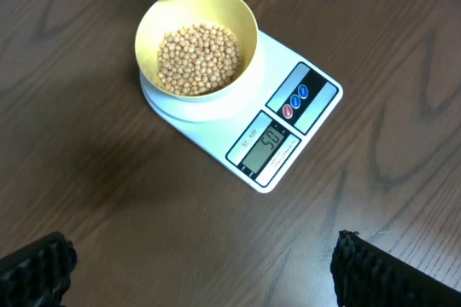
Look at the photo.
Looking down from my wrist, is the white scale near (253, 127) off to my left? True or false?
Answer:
false
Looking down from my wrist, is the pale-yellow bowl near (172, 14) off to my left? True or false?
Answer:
true
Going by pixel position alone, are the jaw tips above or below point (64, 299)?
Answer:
above
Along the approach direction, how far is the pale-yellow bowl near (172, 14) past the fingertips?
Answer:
255mm
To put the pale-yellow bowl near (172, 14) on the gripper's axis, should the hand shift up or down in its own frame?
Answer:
up
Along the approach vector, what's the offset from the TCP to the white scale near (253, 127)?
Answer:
214mm
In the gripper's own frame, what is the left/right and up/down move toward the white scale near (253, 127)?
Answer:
right: 53mm / down: 36mm
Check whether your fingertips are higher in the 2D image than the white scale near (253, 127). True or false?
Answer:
false
